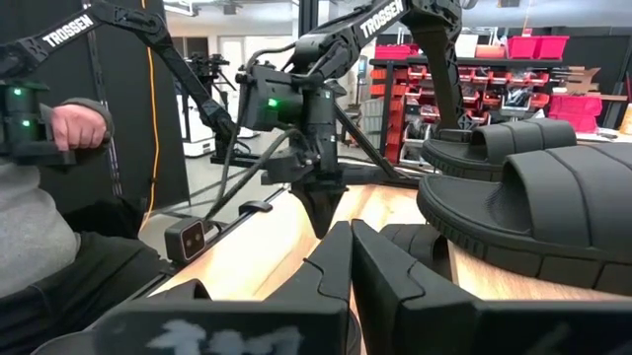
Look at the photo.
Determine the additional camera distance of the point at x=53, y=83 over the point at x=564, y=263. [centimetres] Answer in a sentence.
The difference in camera distance, the point at x=53, y=83 minus the point at x=564, y=263, is 138.2 cm.
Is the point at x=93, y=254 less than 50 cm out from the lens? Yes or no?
no
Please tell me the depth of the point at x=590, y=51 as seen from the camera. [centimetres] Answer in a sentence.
From where the picture was taken, the point at x=590, y=51 is about 309.4 cm away.
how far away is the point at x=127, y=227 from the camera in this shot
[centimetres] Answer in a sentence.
As far as I can tell, the point at x=127, y=227 is 90.2 cm from the camera.
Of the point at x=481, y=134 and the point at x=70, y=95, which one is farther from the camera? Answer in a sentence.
Between the point at x=70, y=95 and the point at x=481, y=134, the object deeper in the scene is the point at x=70, y=95.
